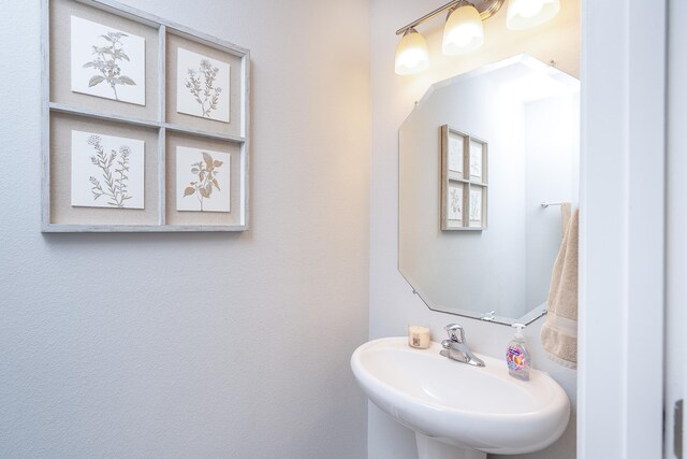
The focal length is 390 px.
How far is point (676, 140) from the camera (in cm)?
49.7
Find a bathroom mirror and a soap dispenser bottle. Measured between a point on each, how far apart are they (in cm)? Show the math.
Bathroom mirror: pixel (514, 188), depth ≈ 113.6 cm
Soap dispenser bottle: pixel (517, 355), depth ≈ 102.6 cm
Gap across the image ≈ 45.5 cm
Depth gap = 113.6 - 102.6 = 11.0 cm
Straight-line distance = sqrt(gap across the image^2 + depth gap^2) = sqrt(45.5^2 + 11.0^2) = 46.8 cm
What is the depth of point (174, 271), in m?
1.05
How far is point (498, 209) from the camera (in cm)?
117.1
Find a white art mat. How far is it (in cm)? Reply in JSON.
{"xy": [107, 62], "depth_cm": 94.7}
